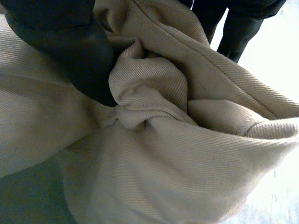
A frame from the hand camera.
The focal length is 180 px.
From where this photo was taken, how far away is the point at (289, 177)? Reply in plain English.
Along the camera's viewing axis, the point at (289, 177) is 59.9 centimeters out.
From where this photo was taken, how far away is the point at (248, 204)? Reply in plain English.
Along the camera's viewing axis, the point at (248, 204) is 54.8 centimeters out.
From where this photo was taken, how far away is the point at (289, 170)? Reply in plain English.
Along the camera's viewing axis, the point at (289, 170) is 60.4 centimeters out.
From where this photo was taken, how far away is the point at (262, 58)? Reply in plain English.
Along the camera's viewing axis, the point at (262, 58) is 68.7 centimeters out.
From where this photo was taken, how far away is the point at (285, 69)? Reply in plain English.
Along the camera's viewing axis, the point at (285, 69) is 69.9 centimeters out.
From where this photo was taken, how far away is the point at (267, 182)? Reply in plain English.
Along the camera's viewing axis, the point at (267, 182) is 57.7 centimeters out.
